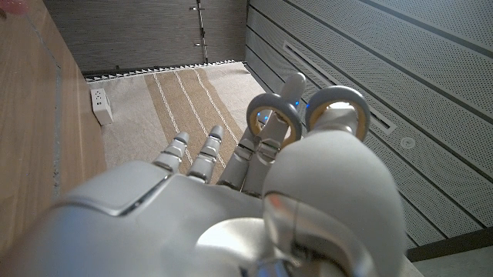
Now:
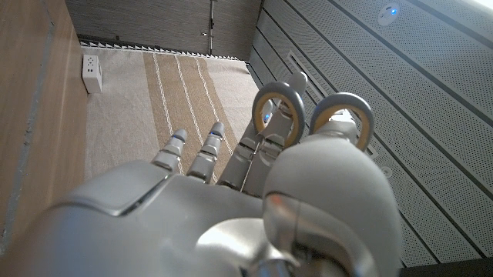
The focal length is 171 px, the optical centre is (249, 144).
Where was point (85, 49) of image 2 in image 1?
[91, 84]
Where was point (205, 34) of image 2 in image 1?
[198, 44]
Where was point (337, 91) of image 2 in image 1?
[341, 71]
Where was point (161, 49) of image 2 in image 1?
[160, 68]
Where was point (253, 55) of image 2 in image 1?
[248, 53]
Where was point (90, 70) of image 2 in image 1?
[99, 103]
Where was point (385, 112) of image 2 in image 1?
[396, 81]
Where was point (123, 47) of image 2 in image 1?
[125, 74]
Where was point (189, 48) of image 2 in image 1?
[186, 61]
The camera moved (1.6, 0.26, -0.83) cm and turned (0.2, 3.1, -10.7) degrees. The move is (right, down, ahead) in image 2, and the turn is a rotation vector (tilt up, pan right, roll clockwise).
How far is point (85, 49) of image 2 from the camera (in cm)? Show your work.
In image 1: (91, 84)
Lens distortion: small, but non-square pixels can throw off triangulation
Estimated depth ≈ 76.9 cm
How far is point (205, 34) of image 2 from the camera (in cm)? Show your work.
In image 1: (198, 44)
Lens distortion: small, but non-square pixels can throw off triangulation
Estimated depth ≈ 188.6 cm
